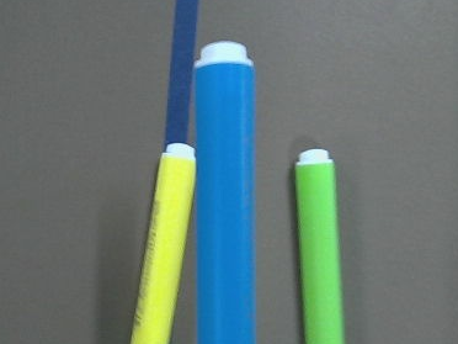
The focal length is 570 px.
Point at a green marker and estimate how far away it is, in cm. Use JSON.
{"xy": [321, 292], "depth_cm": 25.4}
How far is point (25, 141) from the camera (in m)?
0.270
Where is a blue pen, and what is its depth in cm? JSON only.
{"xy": [225, 242], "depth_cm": 13.4}
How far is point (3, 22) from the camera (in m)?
0.272
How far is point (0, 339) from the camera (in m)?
0.268
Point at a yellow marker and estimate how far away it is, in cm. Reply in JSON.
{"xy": [155, 297], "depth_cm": 24.0}
